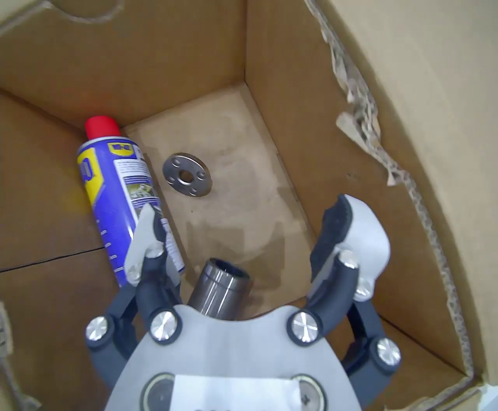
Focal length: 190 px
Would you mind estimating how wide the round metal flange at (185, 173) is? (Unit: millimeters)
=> Best guess: 60 mm.
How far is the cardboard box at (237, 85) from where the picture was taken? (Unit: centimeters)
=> About 25 cm.
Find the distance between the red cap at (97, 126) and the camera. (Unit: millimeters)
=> Around 197 mm.
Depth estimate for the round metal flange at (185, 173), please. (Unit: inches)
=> Around 9 in.
